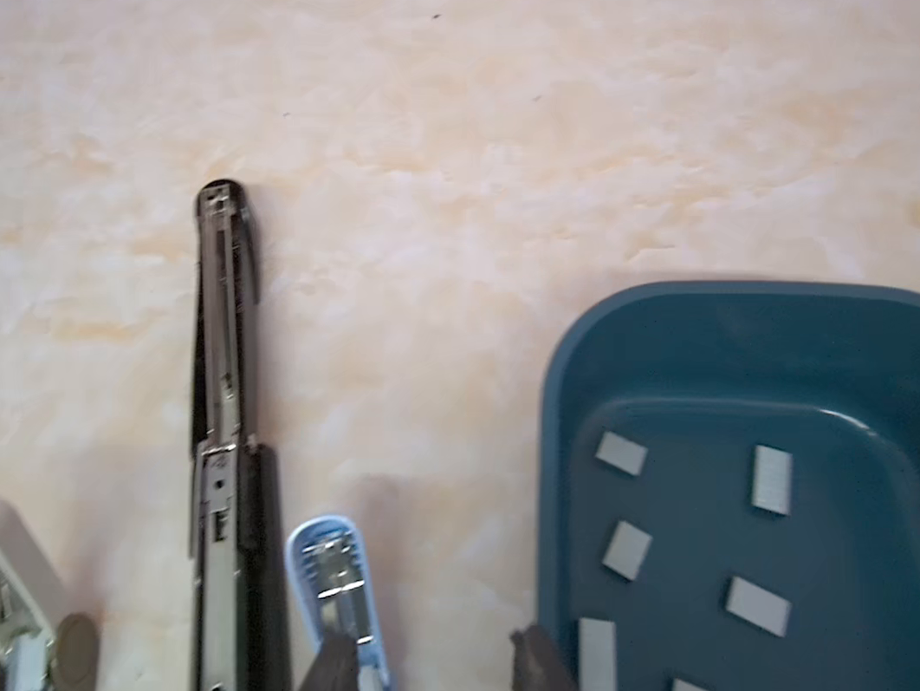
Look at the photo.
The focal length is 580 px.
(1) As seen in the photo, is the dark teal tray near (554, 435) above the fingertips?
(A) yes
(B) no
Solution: (A)
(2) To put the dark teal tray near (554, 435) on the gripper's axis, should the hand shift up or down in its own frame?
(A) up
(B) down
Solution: (B)
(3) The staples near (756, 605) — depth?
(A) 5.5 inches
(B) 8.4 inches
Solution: (B)
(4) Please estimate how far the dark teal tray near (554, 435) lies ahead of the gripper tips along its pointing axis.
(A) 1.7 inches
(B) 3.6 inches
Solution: (B)
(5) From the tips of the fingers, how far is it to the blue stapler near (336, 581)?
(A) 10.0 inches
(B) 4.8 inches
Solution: (B)
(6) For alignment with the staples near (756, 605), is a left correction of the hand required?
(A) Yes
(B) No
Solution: (B)
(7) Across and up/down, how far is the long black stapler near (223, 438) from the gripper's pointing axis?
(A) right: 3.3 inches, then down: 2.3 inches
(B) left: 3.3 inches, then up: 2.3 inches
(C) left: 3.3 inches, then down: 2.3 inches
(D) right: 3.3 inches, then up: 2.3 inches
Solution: (C)
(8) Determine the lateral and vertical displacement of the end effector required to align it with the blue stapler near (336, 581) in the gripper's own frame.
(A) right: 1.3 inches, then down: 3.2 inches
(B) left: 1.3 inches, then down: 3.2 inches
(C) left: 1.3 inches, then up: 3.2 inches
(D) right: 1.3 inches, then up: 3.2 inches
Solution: (B)
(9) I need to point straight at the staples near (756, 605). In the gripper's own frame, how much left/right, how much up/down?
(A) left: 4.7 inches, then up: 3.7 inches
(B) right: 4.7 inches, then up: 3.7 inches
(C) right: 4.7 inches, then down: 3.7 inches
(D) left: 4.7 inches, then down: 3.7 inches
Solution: (C)
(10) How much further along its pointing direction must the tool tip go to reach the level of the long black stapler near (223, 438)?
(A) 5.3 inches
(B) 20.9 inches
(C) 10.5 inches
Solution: (A)
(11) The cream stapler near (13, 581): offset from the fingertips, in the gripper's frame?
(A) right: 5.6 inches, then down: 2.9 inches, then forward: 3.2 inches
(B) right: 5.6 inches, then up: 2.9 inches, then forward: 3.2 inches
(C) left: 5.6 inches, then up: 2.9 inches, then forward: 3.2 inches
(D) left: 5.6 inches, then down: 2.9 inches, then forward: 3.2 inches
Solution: (D)
